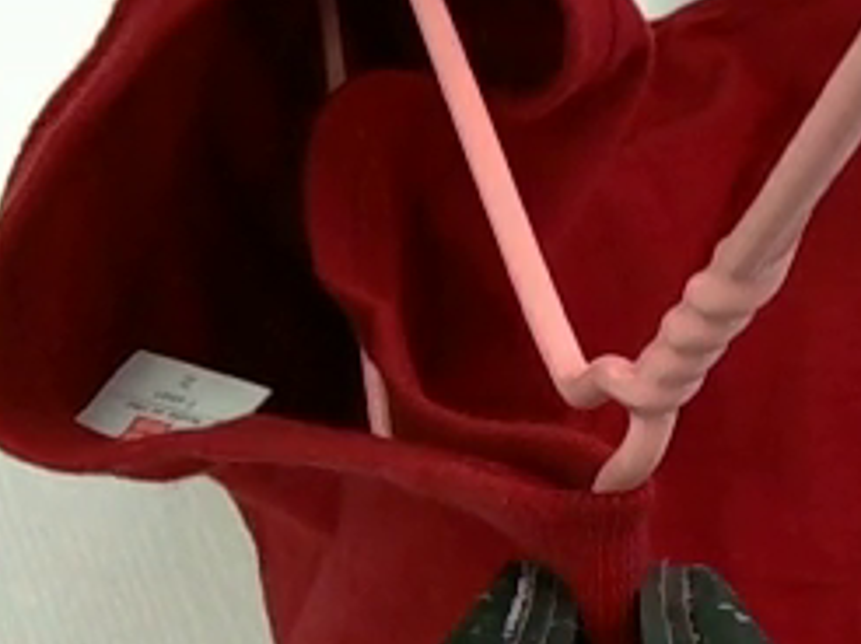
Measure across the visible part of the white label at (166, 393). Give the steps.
Real size ≈ 2.6 cm
Opposite edges: (99, 393), (267, 393)
Apparent size = 267 − 99 = 168 px
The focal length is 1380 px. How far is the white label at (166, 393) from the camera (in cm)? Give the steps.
Distance = focal length × real size / apparent size = 1380 × 2.6 / 168 = 21.4 cm
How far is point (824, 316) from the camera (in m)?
0.409
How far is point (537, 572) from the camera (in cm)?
13.3
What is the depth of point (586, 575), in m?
0.130
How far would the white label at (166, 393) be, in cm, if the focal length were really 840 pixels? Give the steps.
Distance = focal length × real size / apparent size = 840 × 2.6 / 168 = 13.0 cm
